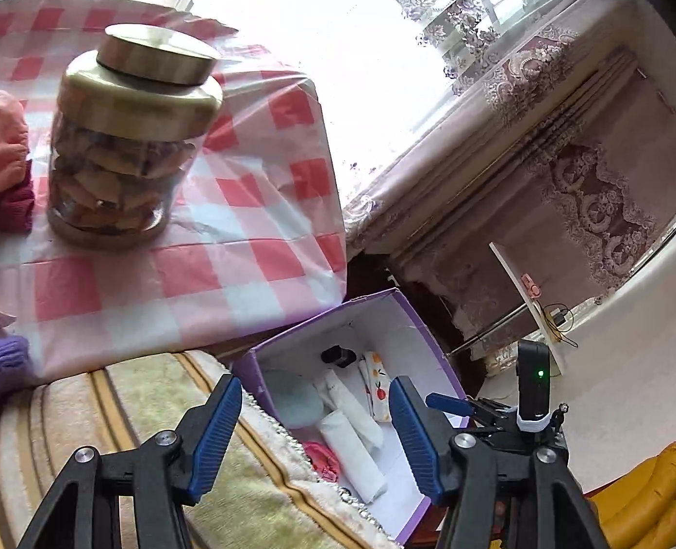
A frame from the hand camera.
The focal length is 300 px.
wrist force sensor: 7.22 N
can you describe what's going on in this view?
it's a tilted indoor view with a jar of brown pieces standing on a checked cloth, next to a striped cushion. an open box with a few bits and pieces inside sits past the cushion, and there are patterned curtains by a bright window. black gripper fingers with blue pads show along the bottom.
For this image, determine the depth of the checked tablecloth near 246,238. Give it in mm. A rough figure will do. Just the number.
319
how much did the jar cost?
i can't tell the price of the jar from a photo.
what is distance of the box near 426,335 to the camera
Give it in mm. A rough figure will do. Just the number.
457
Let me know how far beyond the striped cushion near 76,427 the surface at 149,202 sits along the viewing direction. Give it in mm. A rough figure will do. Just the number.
120
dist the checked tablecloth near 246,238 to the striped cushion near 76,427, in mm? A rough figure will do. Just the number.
259
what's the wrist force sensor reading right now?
the wrist force sensor reads 7.22 N.
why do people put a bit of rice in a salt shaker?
the rice soaks up moisture so the salt doesn't clump.
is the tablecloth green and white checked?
no, it's red and white
